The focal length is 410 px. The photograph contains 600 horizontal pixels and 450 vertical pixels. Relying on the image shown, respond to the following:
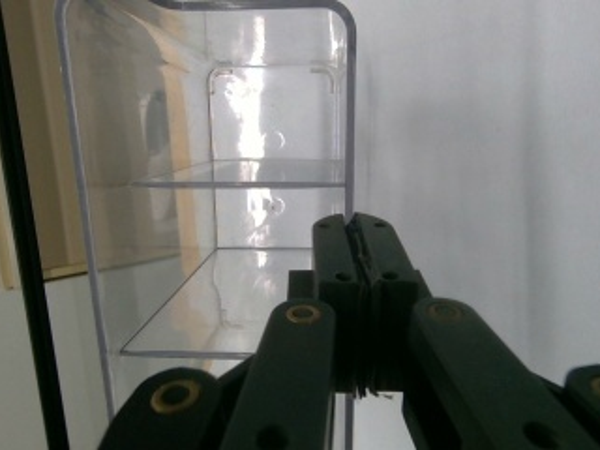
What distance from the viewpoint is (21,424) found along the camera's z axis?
1139 mm

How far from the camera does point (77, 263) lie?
4.076 feet

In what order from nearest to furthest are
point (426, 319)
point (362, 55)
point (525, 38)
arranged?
point (426, 319), point (525, 38), point (362, 55)

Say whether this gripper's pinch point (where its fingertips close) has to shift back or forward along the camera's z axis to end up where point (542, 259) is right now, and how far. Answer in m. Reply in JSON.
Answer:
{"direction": "forward", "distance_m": 0.027}

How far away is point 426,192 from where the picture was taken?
0.17 metres

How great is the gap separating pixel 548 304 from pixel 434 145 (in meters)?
0.07

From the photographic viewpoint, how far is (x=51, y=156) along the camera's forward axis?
1.22 m

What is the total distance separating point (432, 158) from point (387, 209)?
34 mm

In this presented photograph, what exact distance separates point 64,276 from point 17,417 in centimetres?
39.9

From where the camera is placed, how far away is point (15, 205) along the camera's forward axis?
0.87 m

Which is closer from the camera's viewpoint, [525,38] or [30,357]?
[525,38]

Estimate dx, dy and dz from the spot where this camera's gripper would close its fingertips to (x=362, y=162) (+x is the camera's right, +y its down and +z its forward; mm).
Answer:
(19, -38, 86)

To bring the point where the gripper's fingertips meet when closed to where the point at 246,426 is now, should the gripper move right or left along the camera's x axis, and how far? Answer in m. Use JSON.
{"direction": "left", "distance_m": 0.018}

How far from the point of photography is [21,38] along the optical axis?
1162 mm

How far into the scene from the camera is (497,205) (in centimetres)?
15.0

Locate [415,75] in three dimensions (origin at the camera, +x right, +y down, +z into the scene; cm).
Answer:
(4.8, -6.2, 16.9)

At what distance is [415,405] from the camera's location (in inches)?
2.88

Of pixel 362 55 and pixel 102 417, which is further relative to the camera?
pixel 102 417

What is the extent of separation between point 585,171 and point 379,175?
8.4 cm

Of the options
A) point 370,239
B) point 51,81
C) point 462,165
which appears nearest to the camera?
point 370,239

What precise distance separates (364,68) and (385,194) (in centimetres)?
6.0

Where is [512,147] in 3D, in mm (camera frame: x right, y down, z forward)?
(76, -28, 143)

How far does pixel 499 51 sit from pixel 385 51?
0.05 meters

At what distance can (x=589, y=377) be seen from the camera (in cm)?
5.7

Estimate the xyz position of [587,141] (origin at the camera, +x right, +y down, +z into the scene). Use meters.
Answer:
(0.090, -0.026, 0.125)

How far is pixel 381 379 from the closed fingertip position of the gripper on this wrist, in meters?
0.04

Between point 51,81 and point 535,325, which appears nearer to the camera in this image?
point 535,325
